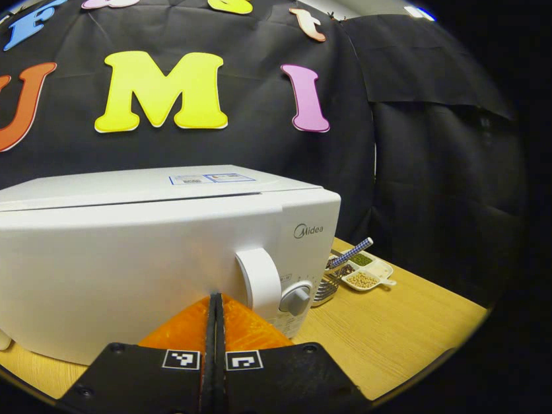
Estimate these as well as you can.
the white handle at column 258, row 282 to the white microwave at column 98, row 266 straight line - 3.9 in
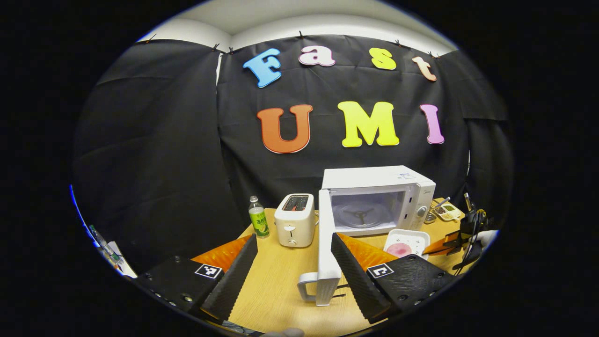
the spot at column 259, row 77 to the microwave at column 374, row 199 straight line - 39.3 in
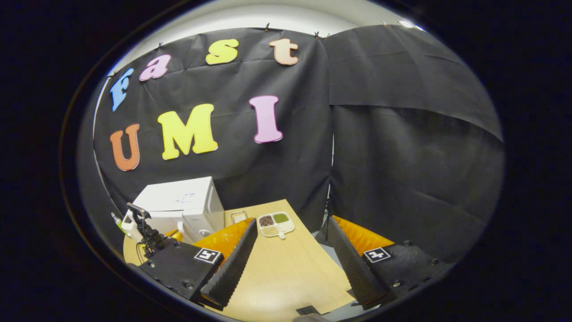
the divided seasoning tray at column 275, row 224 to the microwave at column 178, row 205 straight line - 17.0 in
